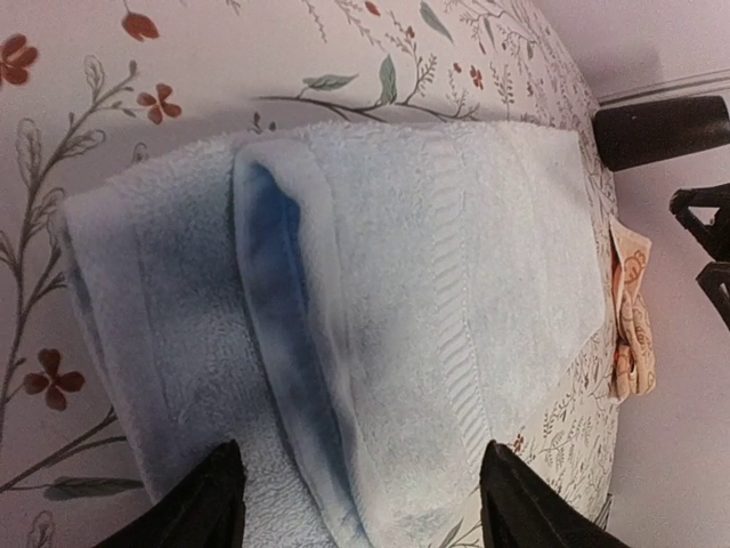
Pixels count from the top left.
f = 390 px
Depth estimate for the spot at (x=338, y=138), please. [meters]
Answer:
0.105 m
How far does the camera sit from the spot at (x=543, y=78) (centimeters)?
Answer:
32.9 cm
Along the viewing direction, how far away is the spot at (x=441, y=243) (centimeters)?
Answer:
14.1 cm
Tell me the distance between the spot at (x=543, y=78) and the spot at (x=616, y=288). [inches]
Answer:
11.9 in
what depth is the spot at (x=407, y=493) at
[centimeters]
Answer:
12.2 cm
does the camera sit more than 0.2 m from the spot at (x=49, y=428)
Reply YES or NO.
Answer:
NO
